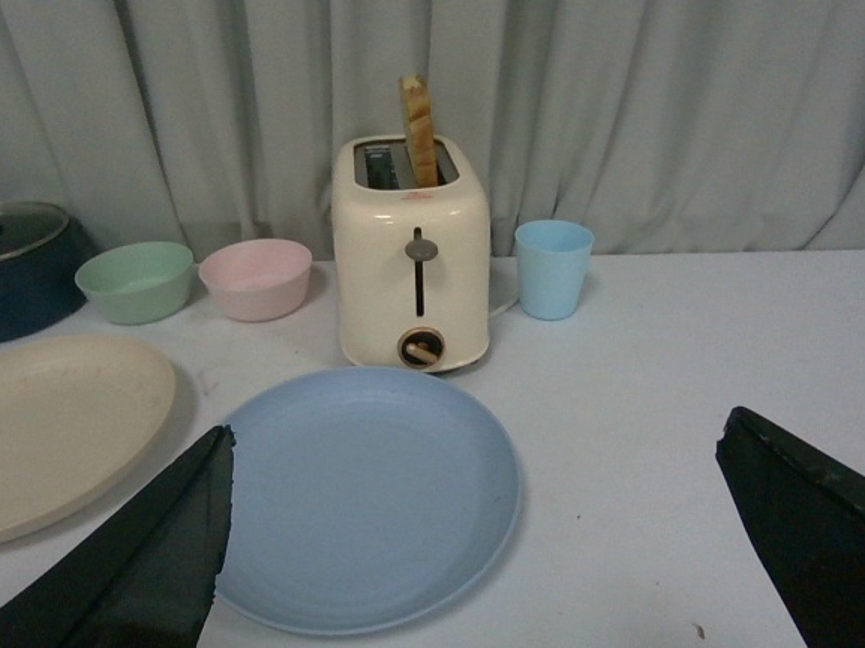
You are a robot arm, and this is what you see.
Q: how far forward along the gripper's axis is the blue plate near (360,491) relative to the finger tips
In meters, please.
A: 0.215 m.
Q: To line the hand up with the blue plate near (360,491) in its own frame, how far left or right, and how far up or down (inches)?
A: Left by 1.5 in, down by 10.1 in.
